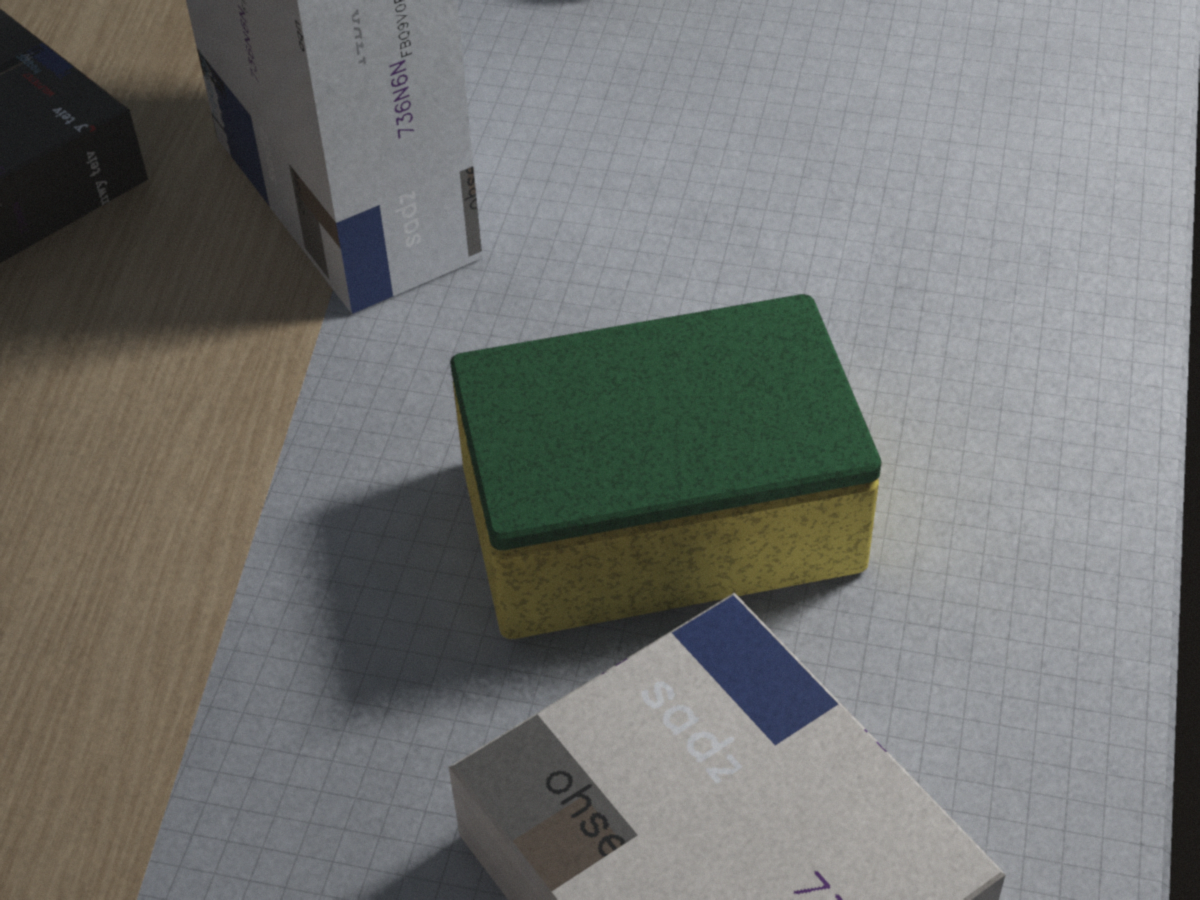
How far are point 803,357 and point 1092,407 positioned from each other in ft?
0.298

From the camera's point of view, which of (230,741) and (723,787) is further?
(230,741)

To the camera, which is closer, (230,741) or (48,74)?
(230,741)

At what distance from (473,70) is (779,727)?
0.276 m

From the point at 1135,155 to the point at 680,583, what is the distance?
215mm

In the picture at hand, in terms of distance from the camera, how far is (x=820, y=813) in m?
0.385

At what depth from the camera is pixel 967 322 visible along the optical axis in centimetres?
51.7

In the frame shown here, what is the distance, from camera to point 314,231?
521 millimetres

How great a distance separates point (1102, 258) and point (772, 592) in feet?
0.496

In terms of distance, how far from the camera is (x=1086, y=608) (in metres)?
0.453

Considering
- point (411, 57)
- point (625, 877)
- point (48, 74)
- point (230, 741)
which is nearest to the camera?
point (625, 877)

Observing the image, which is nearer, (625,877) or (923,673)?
(625,877)

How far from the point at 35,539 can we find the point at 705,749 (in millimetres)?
186

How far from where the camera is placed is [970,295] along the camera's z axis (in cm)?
52.4

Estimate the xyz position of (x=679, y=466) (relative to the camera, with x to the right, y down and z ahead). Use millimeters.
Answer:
(18, 4, 432)

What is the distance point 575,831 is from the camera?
1.258 feet

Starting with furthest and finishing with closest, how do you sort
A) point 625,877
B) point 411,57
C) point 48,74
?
point 48,74, point 411,57, point 625,877

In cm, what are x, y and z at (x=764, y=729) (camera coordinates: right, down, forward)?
(3.4, 5.8, 39.8)

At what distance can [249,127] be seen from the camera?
535 mm

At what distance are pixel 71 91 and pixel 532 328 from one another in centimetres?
15.4

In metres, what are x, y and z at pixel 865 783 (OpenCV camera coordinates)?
(0.054, 0.068, 0.389)

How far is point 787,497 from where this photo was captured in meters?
0.431

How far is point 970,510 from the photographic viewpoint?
1.554 feet
